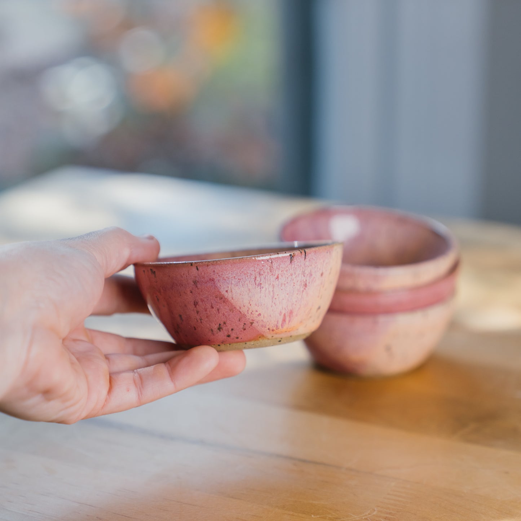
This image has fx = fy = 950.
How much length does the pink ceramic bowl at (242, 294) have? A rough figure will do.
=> 0.10m
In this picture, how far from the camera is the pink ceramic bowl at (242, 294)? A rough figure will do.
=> 0.49m
